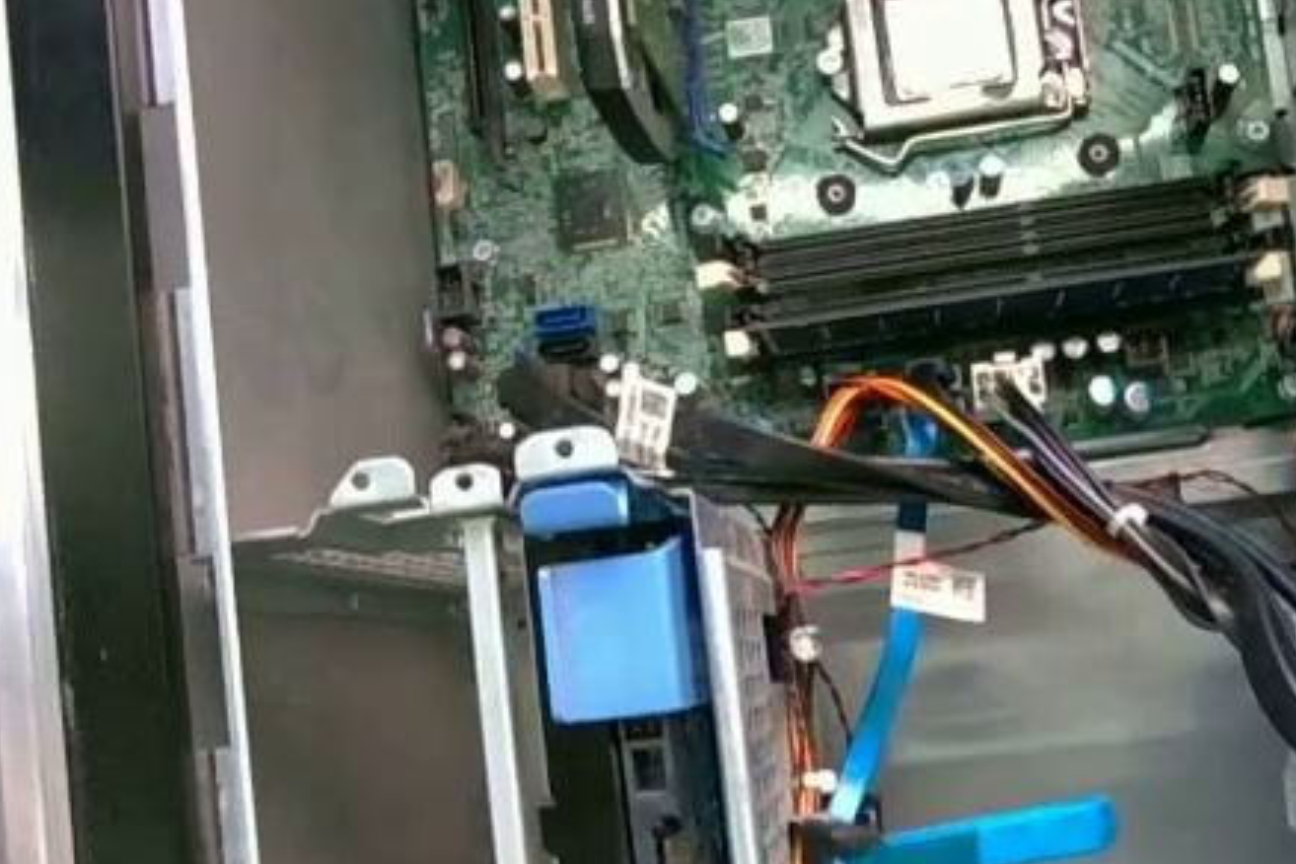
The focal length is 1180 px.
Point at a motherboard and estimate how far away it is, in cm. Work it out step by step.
Position in the image: (776, 137)
Edge pixels: (433, 164), (1285, 164)
Size in the image = 1285 − 433 = 852 px
True size ≈ 24.2 cm
Distance from the camera = focal length × true size / size in the image = 1180 × 24.2 / 852 = 33.5 cm
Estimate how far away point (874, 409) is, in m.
0.329
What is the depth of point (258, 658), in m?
0.238
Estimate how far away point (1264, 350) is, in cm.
32.3
